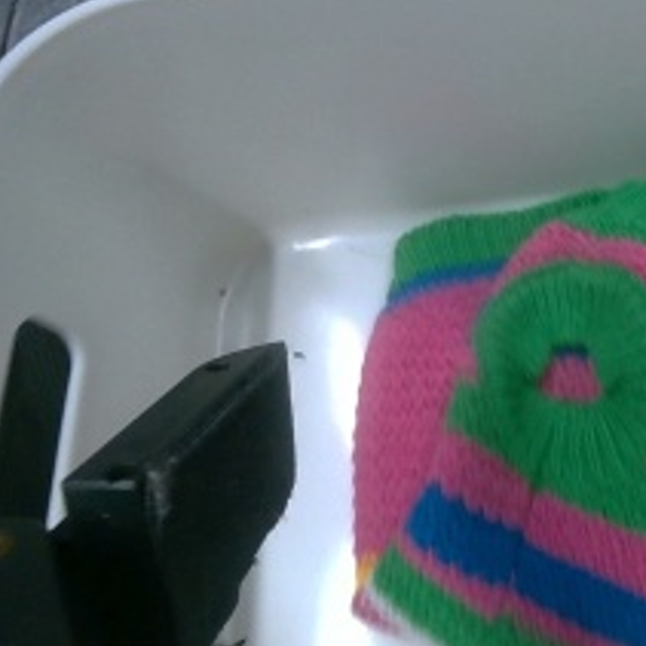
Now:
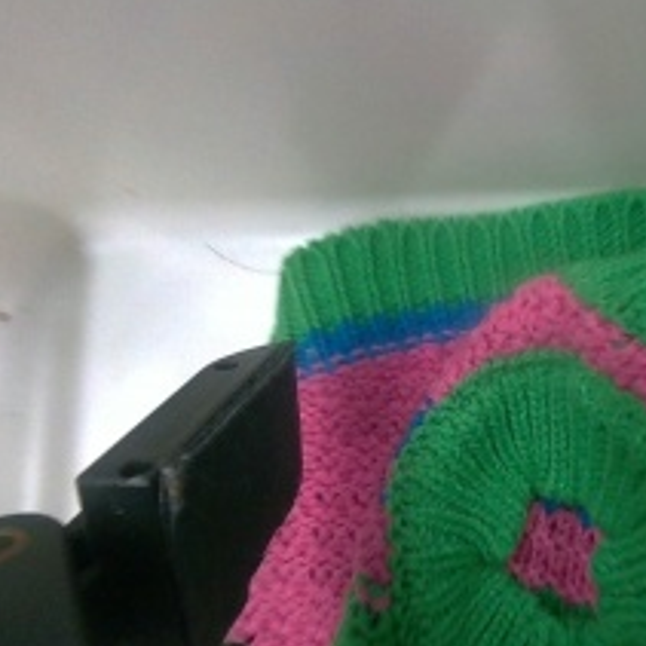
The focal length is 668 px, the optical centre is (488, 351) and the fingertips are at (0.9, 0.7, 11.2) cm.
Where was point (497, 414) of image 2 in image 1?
[529, 293]
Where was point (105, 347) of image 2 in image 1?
[284, 307]
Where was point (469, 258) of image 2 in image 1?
[503, 234]
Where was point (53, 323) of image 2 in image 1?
[253, 294]
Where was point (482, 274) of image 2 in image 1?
[511, 242]
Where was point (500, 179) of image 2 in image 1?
[518, 187]
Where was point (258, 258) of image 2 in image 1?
[376, 248]
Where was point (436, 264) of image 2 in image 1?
[484, 238]
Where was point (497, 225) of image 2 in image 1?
[517, 216]
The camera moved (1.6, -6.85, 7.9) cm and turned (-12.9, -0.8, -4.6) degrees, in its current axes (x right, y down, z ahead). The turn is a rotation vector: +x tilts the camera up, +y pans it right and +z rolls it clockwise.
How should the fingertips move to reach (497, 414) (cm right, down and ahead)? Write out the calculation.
Same point in image 1: (529, 293)
Lens distortion: small
With the camera's turn undone = (529, 293) rotated by (12.9, 0.8, 4.6) degrees = (551, 140)
Shift in y = 140 - 414 = -274 px
Pixels from centre = 140 - 351 = -211 px
Depth = (focal length * move down - pixels from centre * move ahead) / shift = (668 * (-6.85) - (-211) * 7.9) / (-274) = (-4575.8 - (-1666.9)) / (-274) = -2908.9 / (-274) = 10.6 cm
Right of the camera = (x - centre x) * depth / focal length = (497 - 488) * 10.6 / 668 = 0.1 cm
Down from the camera = (y - centre y) * depth / focal length = (414 - 351) * 10.6 / 668 = 1.0 cm
From the fingertips = (right, down, depth) - fingertips = (0.1, 1.0, 10.6) - (0.9, 0.7, 11.2) = (-0.8, 0.3, -0.6) cm
Between the fingers? yes
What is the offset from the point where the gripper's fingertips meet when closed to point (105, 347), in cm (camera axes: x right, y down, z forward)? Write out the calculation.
Same point in image 1: (284, 307)
Lens distortion: small
With the camera's turn undone = (284, 307) rotated by (12.9, 0.8, 4.6) degrees = (296, 135)
Shift in y = 135 - 347 = -212 px
Pixels from centre = 135 - 351 = -216 px
Depth = (focal length * move down - pixels from centre * move ahead) / shift = (668 * (-6.85) - (-216) * 7.9) / (-212) = (-4575.8 - (-1706.4)) / (-212) = -2869.4 / (-212) = 13.5 cm
Right of the camera = (x - centre x) * depth / focal length = (105 - 488) * 13.5 / 668 = -7.7 cm
Down from the camera = (y - centre y) * depth / focal length = (347 - 351) * 13.5 / 668 = -0.1 cm
From the fingertips = (right, down, depth) - fingertips = (-7.7, -0.1, 13.5) - (0.9, 0.7, 11.2) = (-8.6, -0.8, 2.3) cm
Between the fingers? no
